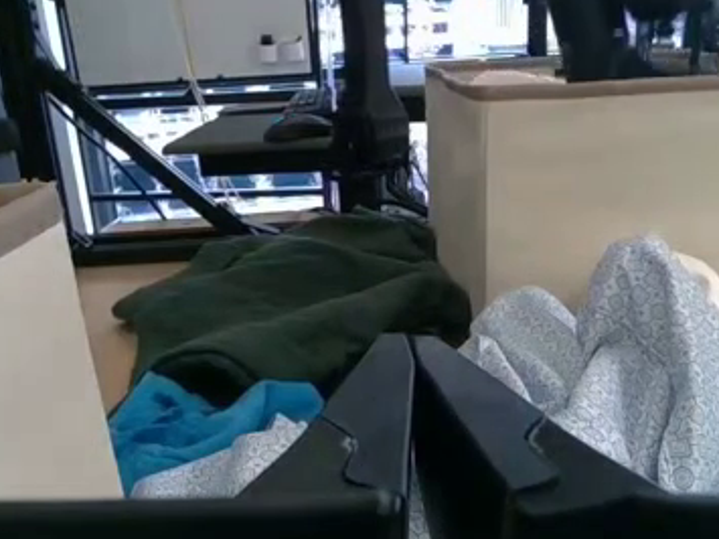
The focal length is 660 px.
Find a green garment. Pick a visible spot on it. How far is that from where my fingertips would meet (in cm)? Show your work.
Where the fingertips would meet: at (416, 362), depth ≈ 10.9 cm
Green garment: at (296, 315), depth ≈ 47.7 cm
Forward = object depth - fingertip depth = 47.7 - 10.9 = 36.8 cm
Right of the fingertips ≈ -5.1 cm
Down from the fingertips ≈ 2.9 cm
Distance = √(forward² + right² + down²) = √(36.8² + (-5.1)² + 2.9²) = 37.3 cm
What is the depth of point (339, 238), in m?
0.68
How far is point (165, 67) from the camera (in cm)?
349.0
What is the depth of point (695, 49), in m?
0.50
